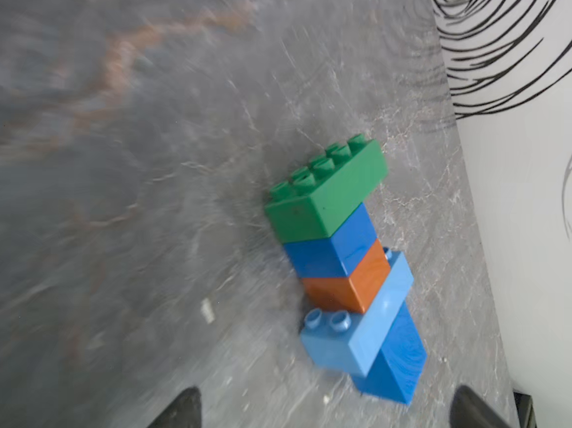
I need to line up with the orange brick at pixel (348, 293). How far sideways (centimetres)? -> right by 1.1 centimetres
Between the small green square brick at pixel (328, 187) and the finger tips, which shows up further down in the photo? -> the finger tips
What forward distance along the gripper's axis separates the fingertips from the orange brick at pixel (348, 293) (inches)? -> 2.2 inches
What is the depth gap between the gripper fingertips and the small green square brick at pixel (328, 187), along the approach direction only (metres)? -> 0.071 metres
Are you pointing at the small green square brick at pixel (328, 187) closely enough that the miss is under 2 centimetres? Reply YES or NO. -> NO
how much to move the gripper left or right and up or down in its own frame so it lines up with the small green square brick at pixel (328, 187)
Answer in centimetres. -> right by 0.2 centimetres / up by 3.3 centimetres
